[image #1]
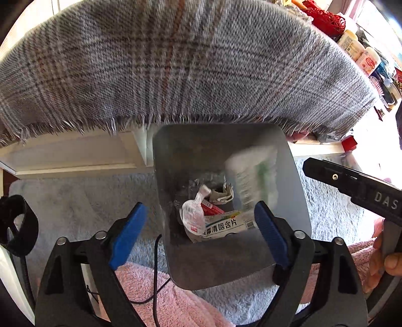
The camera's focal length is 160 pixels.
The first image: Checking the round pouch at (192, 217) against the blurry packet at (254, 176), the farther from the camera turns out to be the blurry packet.
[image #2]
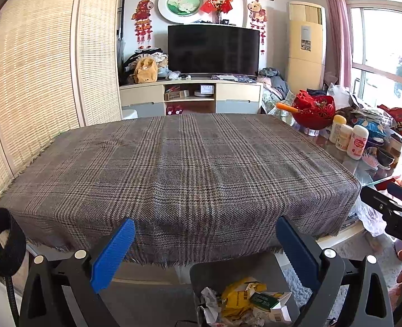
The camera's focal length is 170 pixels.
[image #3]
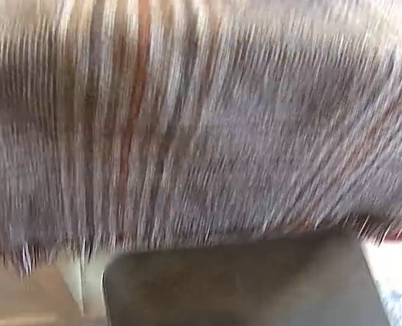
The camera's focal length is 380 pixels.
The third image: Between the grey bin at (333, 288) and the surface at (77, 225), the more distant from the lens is the grey bin at (333, 288).
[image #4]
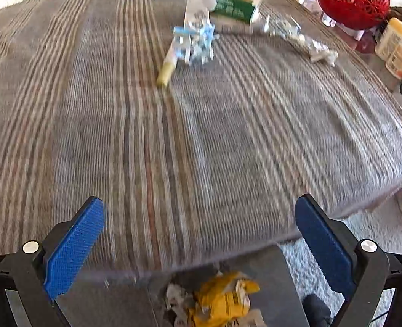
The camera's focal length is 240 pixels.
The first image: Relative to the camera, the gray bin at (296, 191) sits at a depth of eighteen centimetres.
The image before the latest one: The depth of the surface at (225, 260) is twenty-five centimetres.
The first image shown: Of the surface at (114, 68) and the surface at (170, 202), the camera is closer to the surface at (114, 68).
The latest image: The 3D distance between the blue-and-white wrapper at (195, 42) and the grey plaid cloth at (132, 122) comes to ten centimetres.
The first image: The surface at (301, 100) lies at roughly sixteen centimetres from the camera.
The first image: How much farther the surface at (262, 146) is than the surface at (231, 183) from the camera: three centimetres.
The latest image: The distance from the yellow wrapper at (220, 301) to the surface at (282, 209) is twenty-five centimetres.
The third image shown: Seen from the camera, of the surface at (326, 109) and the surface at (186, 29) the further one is the surface at (326, 109).
